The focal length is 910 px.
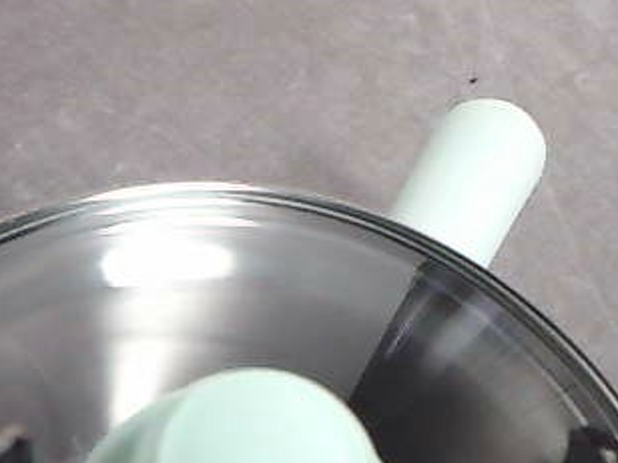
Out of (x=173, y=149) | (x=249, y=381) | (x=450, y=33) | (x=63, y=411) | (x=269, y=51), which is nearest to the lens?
(x=249, y=381)

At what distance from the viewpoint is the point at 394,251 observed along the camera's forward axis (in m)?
0.184

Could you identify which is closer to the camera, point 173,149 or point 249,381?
point 249,381

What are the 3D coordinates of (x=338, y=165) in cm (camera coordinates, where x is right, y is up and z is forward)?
(1.3, 2.9, 39.4)

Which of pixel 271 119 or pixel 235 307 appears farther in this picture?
pixel 271 119

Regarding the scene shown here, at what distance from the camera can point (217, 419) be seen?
109 millimetres

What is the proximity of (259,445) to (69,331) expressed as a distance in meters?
0.075

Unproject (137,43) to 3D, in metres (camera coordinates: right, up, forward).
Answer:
(-0.079, 0.087, 0.420)

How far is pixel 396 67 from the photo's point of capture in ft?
1.443

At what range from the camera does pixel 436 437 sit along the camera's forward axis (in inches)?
6.84

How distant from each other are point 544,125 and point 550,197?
45 mm

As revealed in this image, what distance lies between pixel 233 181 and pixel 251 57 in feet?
0.248

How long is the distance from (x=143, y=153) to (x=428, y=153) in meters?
0.167

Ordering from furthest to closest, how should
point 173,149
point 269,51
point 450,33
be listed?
point 450,33 → point 269,51 → point 173,149

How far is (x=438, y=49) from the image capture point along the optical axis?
0.454 m

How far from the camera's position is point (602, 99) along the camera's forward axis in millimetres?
449

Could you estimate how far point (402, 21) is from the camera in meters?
0.462

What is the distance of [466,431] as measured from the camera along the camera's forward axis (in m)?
0.172

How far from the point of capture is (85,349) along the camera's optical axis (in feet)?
0.566

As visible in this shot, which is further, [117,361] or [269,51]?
[269,51]

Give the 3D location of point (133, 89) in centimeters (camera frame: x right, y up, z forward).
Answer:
(-7.8, 6.3, 40.2)

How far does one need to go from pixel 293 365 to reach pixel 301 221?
2.9 centimetres
